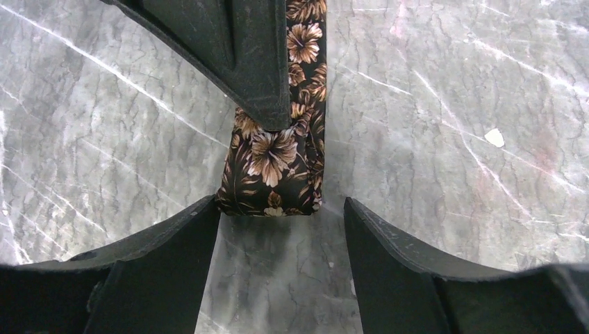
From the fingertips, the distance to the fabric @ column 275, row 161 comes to 2.9 cm.
